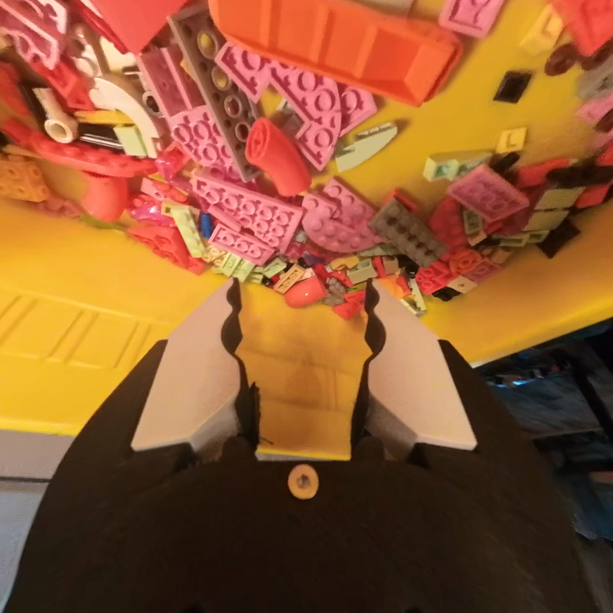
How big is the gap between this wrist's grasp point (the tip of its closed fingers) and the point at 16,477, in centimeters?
270.1

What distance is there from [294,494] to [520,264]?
0.165 metres

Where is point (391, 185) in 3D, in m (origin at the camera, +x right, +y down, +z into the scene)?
(0.039, -0.056, 0.119)

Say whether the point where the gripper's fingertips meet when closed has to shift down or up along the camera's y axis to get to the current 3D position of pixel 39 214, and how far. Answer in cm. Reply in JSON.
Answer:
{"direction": "up", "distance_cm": 3.2}

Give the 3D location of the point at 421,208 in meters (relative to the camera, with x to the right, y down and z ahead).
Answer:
(0.058, -0.049, 0.129)

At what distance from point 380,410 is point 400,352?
0.024 meters

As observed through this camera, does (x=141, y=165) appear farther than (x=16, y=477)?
No

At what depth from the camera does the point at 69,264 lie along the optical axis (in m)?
0.128

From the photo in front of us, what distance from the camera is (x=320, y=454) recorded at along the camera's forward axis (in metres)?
0.143

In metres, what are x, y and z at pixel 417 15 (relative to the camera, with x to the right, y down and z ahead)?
(0.033, -0.086, 0.076)

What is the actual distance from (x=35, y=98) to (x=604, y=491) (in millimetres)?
2457

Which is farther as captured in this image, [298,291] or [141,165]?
[298,291]

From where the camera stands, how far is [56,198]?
5.02 inches

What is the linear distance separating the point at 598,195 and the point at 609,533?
2.628 metres

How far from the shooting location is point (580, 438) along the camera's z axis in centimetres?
229.0

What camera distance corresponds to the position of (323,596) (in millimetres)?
38

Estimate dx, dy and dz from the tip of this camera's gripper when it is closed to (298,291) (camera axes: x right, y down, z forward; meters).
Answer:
(-0.006, 0.006, 0.013)

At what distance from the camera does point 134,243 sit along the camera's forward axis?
14.7 cm

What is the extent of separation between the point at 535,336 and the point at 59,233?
250 mm

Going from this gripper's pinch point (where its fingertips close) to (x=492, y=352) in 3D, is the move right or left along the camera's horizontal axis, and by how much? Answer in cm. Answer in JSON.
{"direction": "right", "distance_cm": 10.7}

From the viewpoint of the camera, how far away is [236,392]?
0.235 feet

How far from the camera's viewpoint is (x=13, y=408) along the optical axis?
0.318 ft

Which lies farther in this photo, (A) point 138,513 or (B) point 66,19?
(B) point 66,19

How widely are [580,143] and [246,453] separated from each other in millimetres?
163

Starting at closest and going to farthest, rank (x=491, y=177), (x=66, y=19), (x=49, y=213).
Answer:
(x=66, y=19)
(x=491, y=177)
(x=49, y=213)

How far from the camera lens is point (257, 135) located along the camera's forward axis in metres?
0.094

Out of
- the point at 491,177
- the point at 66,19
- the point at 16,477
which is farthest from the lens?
the point at 16,477
